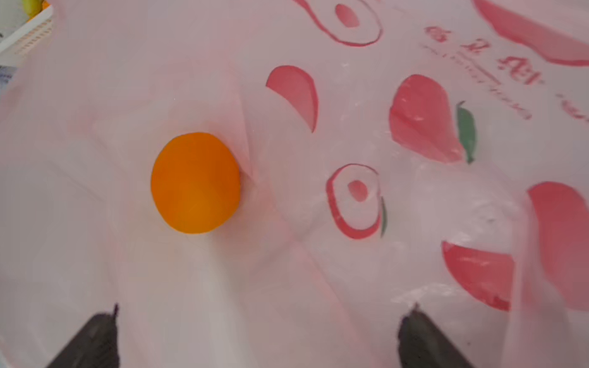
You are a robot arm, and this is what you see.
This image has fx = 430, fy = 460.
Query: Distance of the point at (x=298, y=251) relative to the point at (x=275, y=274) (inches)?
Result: Approximately 1.0 inches
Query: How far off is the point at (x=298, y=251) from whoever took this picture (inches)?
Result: Approximately 12.9 inches
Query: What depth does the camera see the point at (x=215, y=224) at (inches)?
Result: Approximately 13.1 inches
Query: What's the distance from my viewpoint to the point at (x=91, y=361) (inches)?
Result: Approximately 3.6 inches
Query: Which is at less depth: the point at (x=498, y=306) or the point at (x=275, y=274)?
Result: The point at (x=498, y=306)
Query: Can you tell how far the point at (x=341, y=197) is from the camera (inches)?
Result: Approximately 12.3 inches
